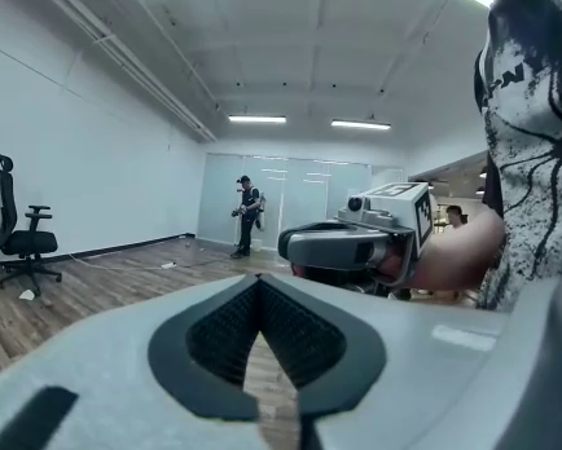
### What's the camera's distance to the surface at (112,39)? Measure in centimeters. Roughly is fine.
The camera is 109 cm from the surface at (112,39).

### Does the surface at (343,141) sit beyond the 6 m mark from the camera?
no

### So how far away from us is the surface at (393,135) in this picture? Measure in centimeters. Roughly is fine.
The camera is 456 cm from the surface at (393,135).

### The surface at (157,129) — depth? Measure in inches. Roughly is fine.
Roughly 118 in.

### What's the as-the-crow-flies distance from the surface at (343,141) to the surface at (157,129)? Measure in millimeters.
About 4389 mm.

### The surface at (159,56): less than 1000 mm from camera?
no

